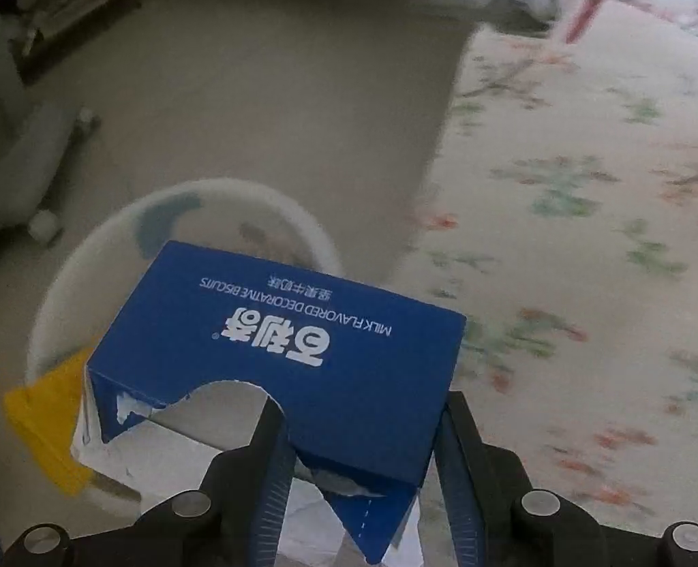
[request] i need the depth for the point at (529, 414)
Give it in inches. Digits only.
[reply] 6.5
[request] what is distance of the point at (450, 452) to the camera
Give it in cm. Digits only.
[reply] 8.7
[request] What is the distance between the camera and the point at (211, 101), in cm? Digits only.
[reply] 86.8
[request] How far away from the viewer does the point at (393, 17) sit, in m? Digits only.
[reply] 0.880
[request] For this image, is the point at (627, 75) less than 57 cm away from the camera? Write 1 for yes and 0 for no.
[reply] 1
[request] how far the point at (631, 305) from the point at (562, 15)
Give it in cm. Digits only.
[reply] 21.1
